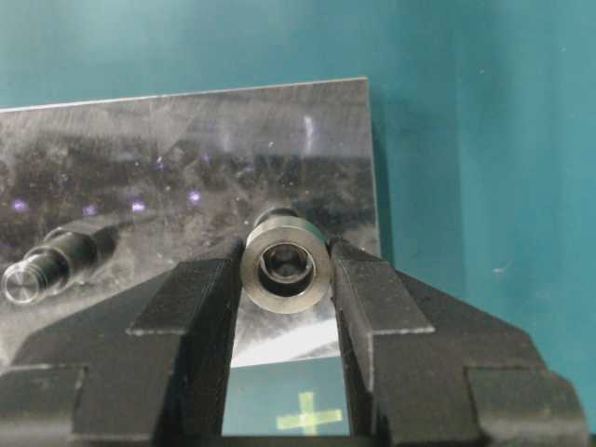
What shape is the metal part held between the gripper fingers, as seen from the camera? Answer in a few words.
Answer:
A round ring
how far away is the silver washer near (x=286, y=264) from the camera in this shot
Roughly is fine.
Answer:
16 cm
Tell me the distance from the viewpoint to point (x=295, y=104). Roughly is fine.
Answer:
21 cm
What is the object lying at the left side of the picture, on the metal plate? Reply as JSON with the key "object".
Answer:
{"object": "metal threaded rod or bolt-like part"}
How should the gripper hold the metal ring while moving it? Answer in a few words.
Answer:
Firmly by its outer sides, kept level
